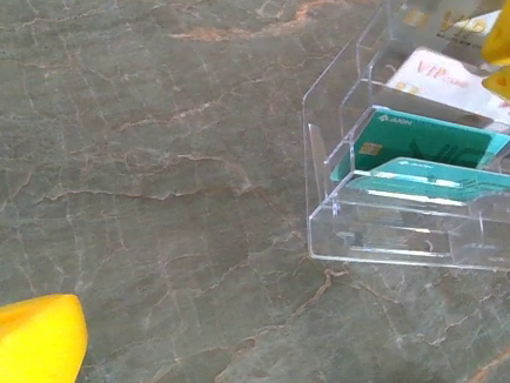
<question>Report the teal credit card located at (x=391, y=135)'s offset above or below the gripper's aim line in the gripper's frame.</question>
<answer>2.5 centimeters down</answer>
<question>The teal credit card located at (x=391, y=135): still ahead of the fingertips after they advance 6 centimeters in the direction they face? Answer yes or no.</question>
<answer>Yes</answer>
